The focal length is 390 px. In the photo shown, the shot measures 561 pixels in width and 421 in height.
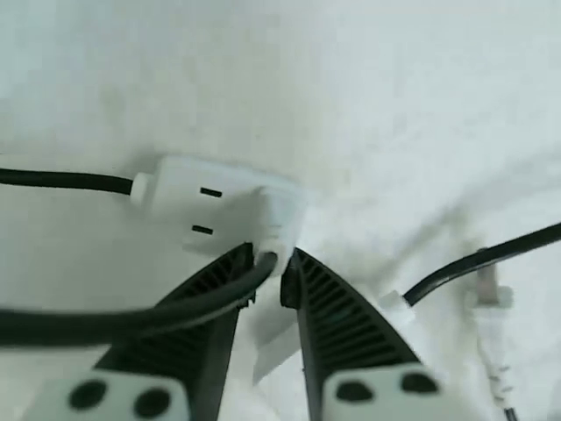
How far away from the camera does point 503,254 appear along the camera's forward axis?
0.389 feet

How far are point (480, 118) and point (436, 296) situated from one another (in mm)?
65

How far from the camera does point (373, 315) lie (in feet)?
0.327

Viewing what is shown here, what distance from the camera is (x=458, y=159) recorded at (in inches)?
5.41

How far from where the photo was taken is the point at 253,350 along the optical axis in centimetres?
14.8

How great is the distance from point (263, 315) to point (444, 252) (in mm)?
70

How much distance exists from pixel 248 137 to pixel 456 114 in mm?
71

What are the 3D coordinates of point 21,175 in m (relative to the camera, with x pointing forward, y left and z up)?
(0.133, 0.090, 0.012)

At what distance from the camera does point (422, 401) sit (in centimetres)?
7.2

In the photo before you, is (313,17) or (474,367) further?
(474,367)

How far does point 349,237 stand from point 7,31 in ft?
0.427

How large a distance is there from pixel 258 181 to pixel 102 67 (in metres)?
0.061

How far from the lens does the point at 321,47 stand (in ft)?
0.422

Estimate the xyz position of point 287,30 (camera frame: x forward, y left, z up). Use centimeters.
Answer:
(12.7, 0.1, 5.8)

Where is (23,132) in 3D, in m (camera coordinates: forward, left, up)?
(0.130, 0.088, 0.026)

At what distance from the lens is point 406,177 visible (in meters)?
0.138

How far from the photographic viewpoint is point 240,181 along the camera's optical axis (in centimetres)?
13.3

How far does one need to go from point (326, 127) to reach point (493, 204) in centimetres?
6.6

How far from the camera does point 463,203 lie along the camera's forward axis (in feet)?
0.460

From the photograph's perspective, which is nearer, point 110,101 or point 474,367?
point 110,101
